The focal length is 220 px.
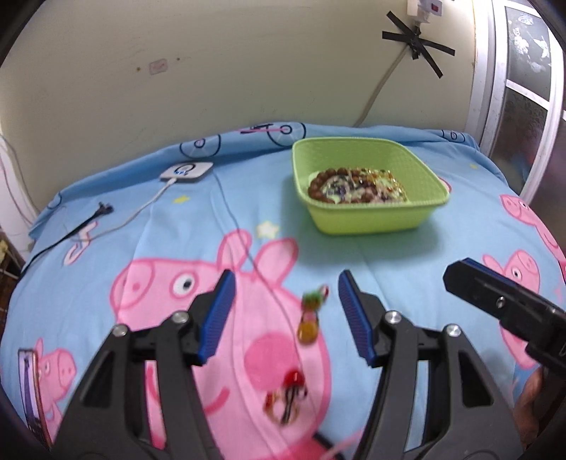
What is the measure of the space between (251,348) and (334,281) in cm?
9.2

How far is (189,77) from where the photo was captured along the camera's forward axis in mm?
280

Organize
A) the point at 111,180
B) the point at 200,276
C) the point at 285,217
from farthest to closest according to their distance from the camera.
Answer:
the point at 111,180 → the point at 285,217 → the point at 200,276

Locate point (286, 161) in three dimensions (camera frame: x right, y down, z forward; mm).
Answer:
(1, -103, 351)

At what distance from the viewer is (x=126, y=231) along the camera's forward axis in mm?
252

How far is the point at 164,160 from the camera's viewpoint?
34.9cm

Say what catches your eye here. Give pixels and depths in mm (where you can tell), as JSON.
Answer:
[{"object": "phone", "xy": [33, 386]}, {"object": "green plastic tray", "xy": [371, 218], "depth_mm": 193}, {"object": "brown bead bracelet", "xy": [320, 182]}]

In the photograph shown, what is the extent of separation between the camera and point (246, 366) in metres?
0.14

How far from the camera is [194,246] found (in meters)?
0.23

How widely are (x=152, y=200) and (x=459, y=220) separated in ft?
1.48

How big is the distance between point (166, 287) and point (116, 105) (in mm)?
350

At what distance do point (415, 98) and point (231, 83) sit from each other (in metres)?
0.39

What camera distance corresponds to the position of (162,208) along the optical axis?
0.929ft

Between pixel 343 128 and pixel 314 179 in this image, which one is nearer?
pixel 314 179

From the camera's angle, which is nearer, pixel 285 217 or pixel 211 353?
pixel 211 353

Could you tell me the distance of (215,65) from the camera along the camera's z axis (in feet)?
0.91

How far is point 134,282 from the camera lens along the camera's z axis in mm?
192

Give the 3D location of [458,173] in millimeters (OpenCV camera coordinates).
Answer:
(337, -99, 319)
